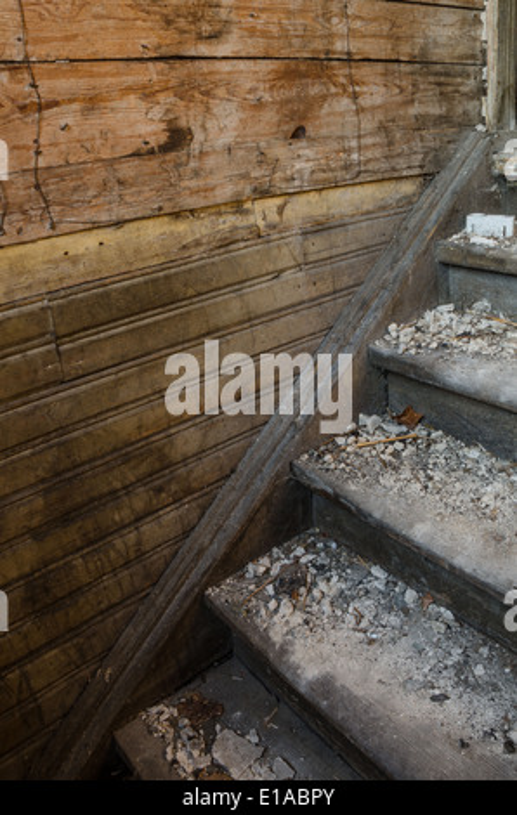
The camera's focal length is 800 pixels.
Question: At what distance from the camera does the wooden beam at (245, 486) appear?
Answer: I'd say 151.9 cm.

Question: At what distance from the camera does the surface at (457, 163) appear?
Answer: I'd say 169.3 cm.

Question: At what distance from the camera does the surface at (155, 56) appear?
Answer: I'd say 124.7 cm.

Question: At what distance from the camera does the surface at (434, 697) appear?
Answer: I'd say 123.9 cm.

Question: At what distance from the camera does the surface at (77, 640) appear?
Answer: I'd say 138.3 cm.

